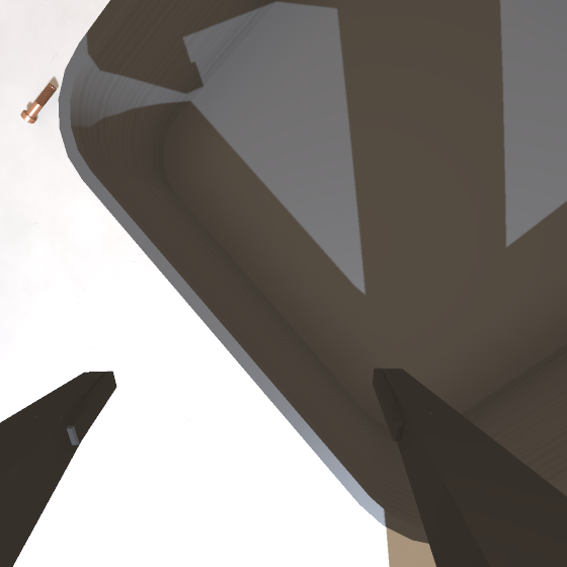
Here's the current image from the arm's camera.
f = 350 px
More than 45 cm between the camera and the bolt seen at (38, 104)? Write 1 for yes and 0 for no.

0

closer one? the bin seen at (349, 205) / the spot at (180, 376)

The bin seen at (349, 205)

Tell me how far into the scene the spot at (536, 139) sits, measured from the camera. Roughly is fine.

20 cm

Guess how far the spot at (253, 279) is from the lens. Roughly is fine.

24 cm

